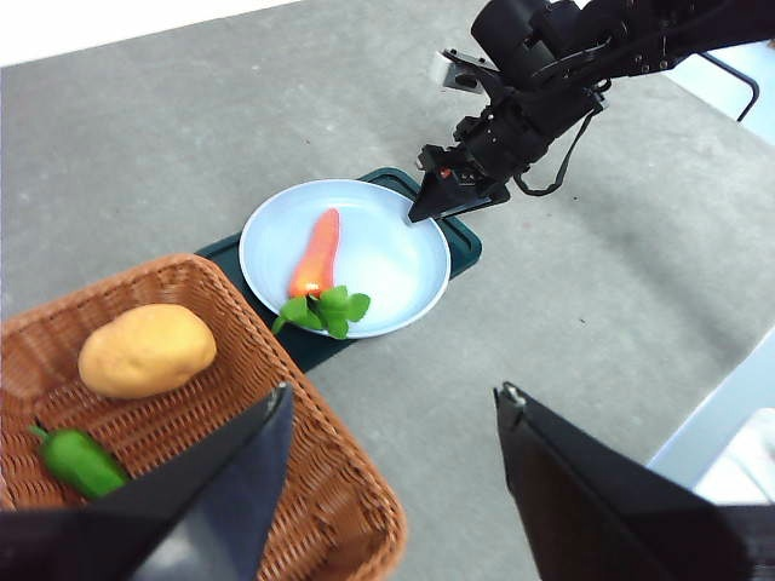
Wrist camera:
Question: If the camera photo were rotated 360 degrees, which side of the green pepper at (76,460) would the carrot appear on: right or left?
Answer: right

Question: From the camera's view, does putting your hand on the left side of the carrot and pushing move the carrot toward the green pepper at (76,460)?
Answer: no

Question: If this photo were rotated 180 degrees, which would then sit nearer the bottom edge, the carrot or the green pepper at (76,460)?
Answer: the carrot

